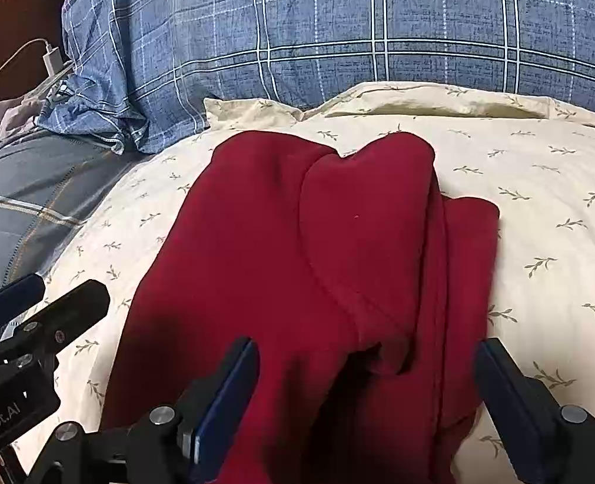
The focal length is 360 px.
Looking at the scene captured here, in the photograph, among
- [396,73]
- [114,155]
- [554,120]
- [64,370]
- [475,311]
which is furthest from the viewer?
[114,155]

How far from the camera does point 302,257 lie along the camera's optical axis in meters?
0.184

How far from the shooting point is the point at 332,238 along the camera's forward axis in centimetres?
18.1

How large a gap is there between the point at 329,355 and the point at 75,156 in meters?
0.527

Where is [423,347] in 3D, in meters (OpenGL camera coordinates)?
(0.054, -0.047, -0.148)

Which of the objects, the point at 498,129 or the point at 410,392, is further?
the point at 498,129

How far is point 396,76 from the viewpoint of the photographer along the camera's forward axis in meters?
0.377

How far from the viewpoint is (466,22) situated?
0.315 metres

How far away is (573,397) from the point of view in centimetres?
13.1

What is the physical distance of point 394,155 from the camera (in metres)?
0.206

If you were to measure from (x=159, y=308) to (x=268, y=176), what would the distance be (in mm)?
107

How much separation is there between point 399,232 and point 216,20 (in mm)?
421

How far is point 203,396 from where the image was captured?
3.31 inches

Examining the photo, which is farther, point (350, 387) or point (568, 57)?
point (568, 57)

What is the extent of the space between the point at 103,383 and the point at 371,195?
235 mm

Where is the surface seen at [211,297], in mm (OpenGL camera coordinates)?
(-46, -29, -187)

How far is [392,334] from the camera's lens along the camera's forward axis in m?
0.141

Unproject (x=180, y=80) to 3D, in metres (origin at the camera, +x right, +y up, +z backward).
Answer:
(-0.178, 0.229, -0.473)

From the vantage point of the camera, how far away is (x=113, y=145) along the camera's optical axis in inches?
20.52

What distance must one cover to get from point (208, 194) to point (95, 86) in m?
0.457

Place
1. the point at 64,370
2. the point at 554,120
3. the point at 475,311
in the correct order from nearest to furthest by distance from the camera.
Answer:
the point at 475,311, the point at 64,370, the point at 554,120

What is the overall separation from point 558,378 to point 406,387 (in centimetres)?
8.7
